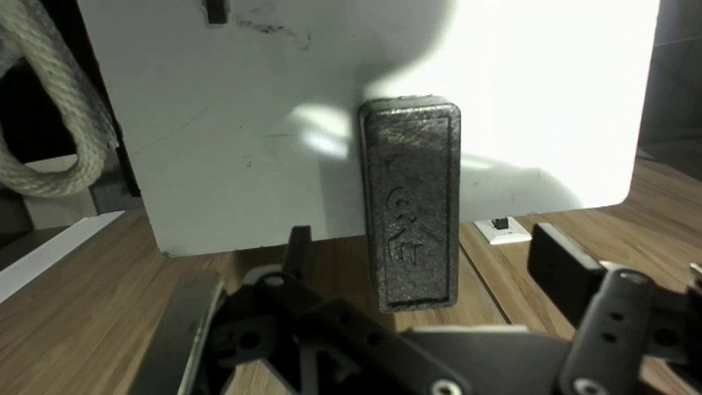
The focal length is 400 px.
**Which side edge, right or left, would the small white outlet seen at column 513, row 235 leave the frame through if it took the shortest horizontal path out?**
Right

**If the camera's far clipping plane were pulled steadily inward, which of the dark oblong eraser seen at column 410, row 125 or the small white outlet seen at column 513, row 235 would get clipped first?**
The small white outlet

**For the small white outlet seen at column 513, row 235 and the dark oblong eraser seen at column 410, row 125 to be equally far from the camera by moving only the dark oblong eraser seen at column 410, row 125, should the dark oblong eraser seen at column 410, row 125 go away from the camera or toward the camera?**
Away from the camera

